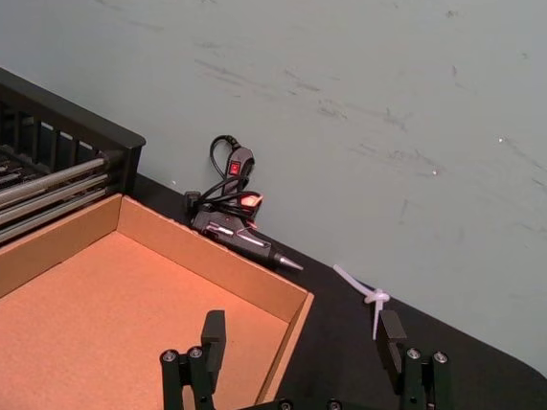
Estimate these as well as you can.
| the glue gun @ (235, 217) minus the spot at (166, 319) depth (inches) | 4 |
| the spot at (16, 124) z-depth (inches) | 15 |
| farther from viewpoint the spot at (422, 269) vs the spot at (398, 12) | spot at (422, 269) |
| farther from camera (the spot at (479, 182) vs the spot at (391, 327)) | spot at (479, 182) |
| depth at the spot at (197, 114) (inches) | 17 |
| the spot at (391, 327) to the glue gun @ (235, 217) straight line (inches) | 10 |
